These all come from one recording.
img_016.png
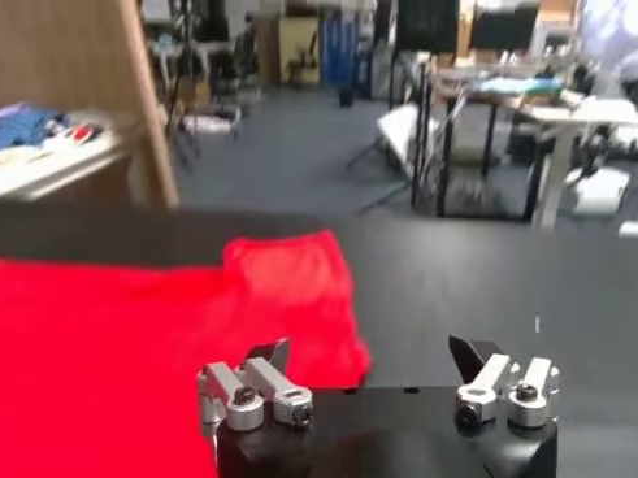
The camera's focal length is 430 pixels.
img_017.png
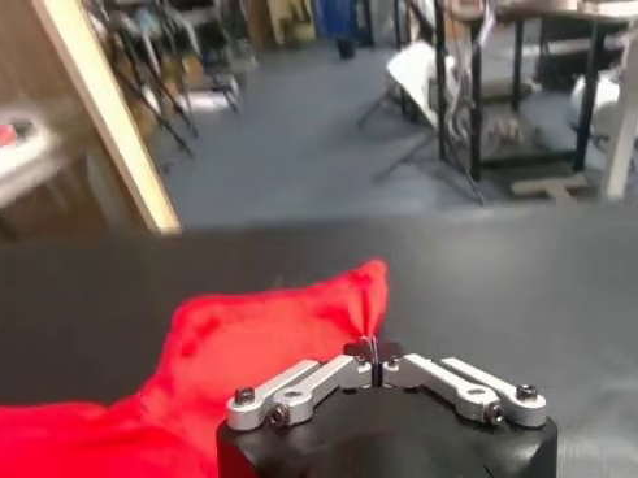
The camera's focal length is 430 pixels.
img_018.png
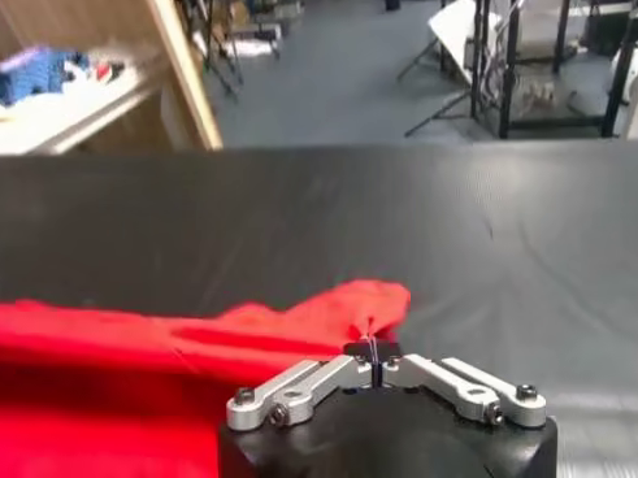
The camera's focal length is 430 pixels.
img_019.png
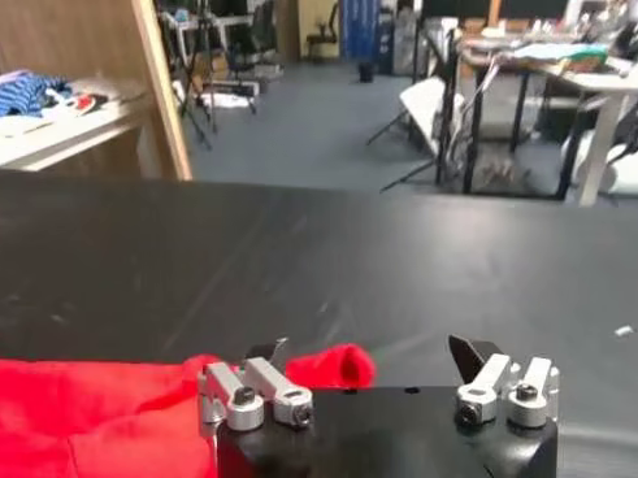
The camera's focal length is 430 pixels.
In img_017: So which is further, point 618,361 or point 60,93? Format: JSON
{"answer": "point 60,93"}
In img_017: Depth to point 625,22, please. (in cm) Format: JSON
{"answer_cm": 106.8}
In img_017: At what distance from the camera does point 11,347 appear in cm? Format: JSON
{"answer_cm": 34.8}
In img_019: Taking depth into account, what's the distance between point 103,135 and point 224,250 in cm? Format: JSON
{"answer_cm": 75.8}
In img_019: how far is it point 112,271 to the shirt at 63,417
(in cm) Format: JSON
{"answer_cm": 19.5}
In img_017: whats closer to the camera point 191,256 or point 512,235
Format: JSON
{"answer": "point 512,235"}
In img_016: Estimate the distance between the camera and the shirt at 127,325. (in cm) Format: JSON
{"answer_cm": 45.4}
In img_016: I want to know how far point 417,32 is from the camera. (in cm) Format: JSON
{"answer_cm": 200.5}
